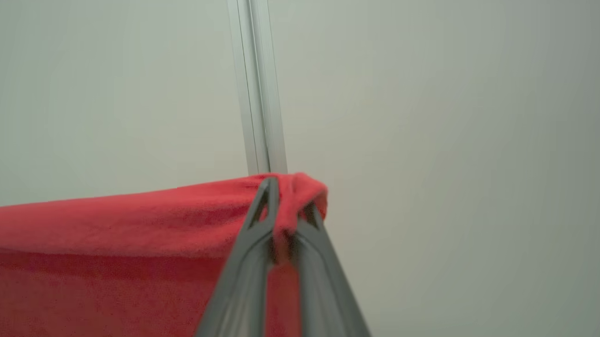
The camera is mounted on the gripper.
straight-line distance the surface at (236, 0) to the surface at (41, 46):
41.2 centimeters
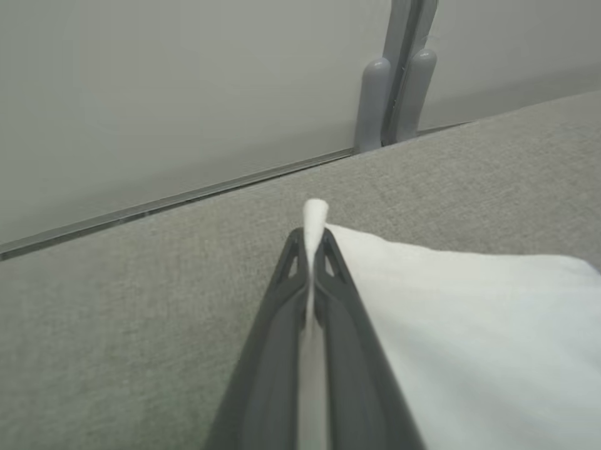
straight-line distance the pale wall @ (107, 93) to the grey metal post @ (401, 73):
35.2 centimeters
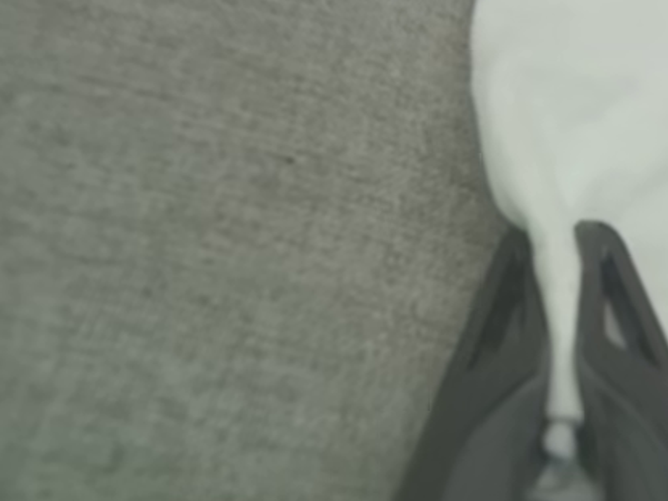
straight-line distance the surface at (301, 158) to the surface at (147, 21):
2.9 centimeters
